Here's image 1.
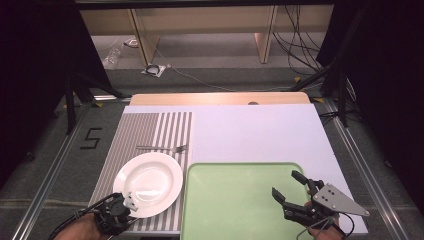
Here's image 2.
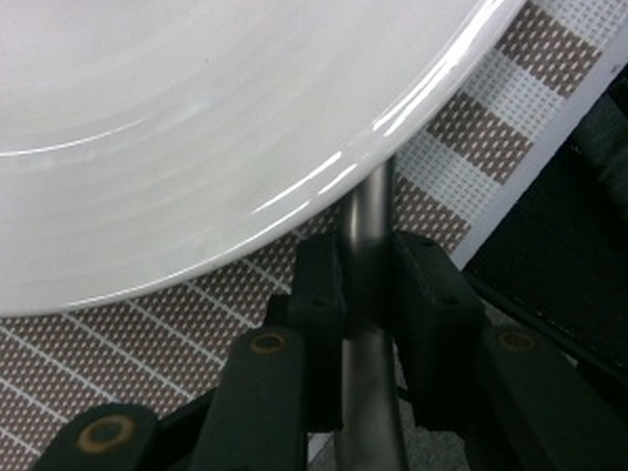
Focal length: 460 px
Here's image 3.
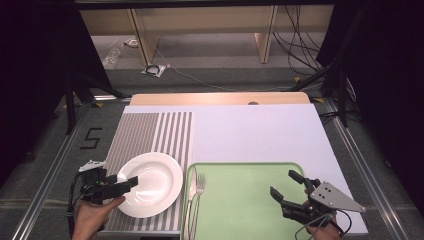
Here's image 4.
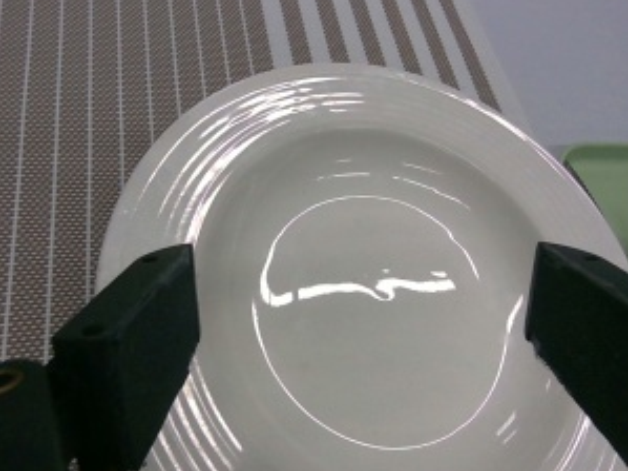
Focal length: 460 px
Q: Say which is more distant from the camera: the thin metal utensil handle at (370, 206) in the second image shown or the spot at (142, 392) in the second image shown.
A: the spot at (142, 392) in the second image shown
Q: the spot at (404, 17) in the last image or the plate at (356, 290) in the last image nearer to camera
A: the plate at (356, 290) in the last image
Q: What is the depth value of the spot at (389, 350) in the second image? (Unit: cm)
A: ~9.0cm
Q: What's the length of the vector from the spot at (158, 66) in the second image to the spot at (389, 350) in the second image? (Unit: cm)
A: ~7.2cm
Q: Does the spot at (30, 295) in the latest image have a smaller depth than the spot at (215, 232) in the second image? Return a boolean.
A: false
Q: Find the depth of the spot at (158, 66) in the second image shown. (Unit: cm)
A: ~9.1cm
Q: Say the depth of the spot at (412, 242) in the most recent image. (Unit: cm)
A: ~21.1cm
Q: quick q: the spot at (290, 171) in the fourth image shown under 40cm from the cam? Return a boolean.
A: true
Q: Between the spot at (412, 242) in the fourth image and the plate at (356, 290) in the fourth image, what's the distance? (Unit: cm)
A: ~3.8cm
